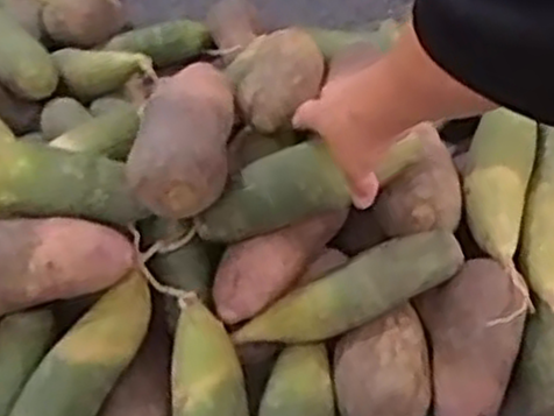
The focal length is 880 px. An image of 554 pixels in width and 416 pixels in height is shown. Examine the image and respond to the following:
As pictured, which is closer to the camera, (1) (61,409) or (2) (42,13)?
(1) (61,409)

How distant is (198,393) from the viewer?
2.228 ft

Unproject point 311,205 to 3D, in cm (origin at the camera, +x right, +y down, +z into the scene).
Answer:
(2.8, -0.2, 72.1)

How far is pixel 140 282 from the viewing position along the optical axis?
2.308 ft

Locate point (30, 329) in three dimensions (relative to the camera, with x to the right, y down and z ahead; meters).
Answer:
(-0.191, 0.095, 0.714)

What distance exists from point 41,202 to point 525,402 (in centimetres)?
41.6

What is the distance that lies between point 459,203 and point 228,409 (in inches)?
10.22

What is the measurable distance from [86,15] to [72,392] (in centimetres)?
57.7

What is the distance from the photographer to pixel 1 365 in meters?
0.710

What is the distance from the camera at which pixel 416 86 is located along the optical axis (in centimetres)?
45.5

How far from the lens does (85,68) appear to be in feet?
3.142

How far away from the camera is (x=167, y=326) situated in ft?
2.376

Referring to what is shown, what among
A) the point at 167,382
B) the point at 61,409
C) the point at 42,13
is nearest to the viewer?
the point at 61,409

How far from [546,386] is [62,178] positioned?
41.9 centimetres

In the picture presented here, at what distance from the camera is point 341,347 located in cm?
74.4

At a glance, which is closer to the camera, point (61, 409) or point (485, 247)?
point (61, 409)

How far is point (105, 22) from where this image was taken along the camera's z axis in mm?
1106

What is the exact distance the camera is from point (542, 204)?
762 mm

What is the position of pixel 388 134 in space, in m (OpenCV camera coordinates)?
(0.076, -0.050, 0.598)

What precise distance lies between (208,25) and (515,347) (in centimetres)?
61.8

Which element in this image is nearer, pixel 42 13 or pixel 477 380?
pixel 477 380

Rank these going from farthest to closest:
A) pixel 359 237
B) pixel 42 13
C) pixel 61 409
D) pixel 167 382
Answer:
pixel 42 13 > pixel 359 237 > pixel 167 382 > pixel 61 409

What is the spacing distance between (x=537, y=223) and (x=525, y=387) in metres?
0.145
